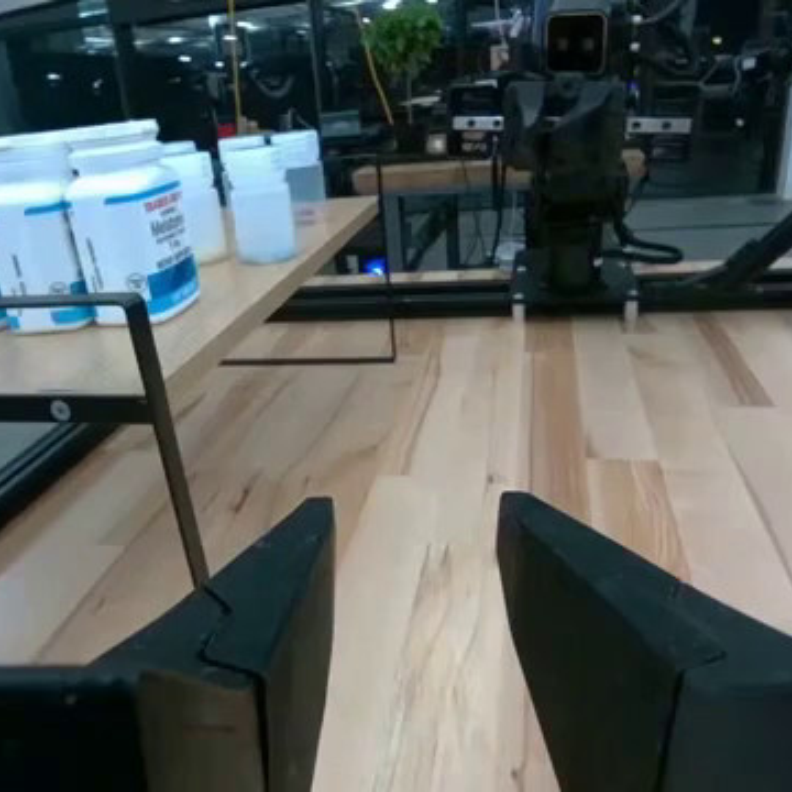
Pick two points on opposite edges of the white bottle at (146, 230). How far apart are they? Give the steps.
Physical span ≈ 4.5 cm
Endpoints: (78, 244), (186, 223)
Span in the image = √((186 - 78)² + (244 - 223)²) = 110 px
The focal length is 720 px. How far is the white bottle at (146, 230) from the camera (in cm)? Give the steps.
Depth = focal length × physical span / span in the image = 720 × 4.5 / 110 = 29.5 cm
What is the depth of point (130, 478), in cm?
49.3
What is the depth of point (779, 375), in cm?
53.8
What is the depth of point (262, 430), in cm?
54.2
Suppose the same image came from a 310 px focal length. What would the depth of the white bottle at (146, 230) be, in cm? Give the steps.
Depth = focal length × physical span / span in the image = 310 × 4.5 / 110 = 12.7 cm
